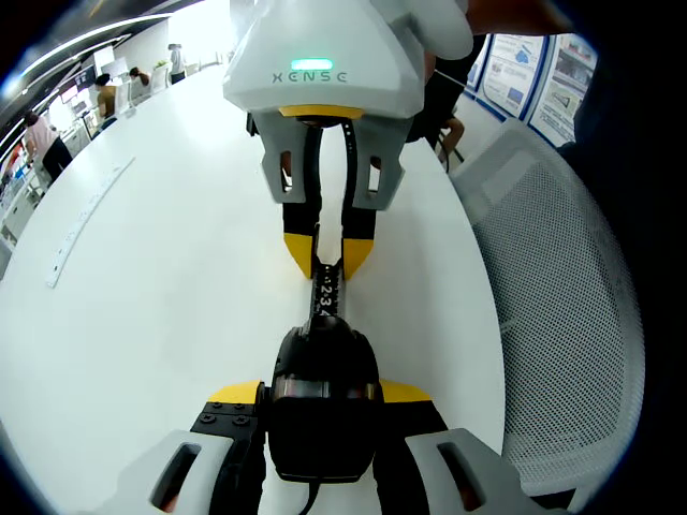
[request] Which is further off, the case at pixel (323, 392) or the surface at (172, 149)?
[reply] the surface at (172, 149)
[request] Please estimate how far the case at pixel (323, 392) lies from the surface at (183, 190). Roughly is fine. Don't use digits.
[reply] twenty-nine centimetres
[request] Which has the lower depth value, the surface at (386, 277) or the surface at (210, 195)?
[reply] the surface at (386, 277)
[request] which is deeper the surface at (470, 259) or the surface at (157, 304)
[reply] the surface at (470, 259)
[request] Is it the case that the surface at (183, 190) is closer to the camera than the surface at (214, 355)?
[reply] no
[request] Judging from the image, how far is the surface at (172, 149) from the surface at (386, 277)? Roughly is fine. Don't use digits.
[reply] forty-one centimetres
